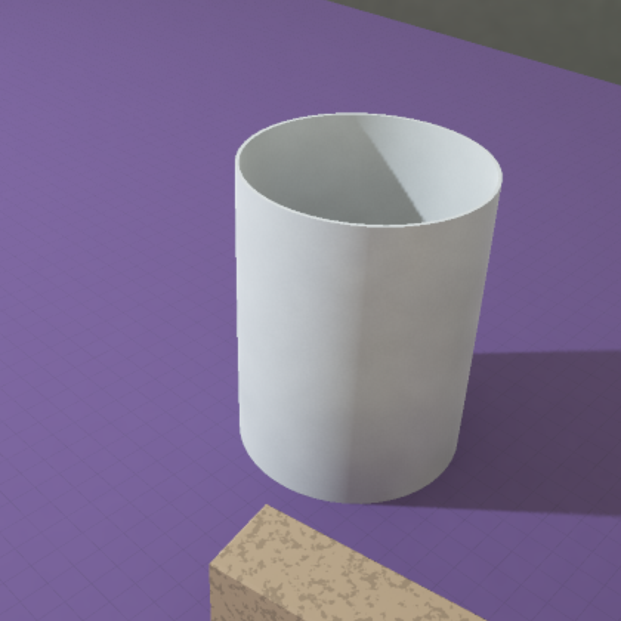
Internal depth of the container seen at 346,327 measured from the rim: 10 centimetres
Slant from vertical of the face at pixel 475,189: 0°
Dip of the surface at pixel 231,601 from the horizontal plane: 90°
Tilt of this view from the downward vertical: 56°
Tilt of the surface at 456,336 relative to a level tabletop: 89°
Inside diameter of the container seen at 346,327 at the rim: 8 centimetres
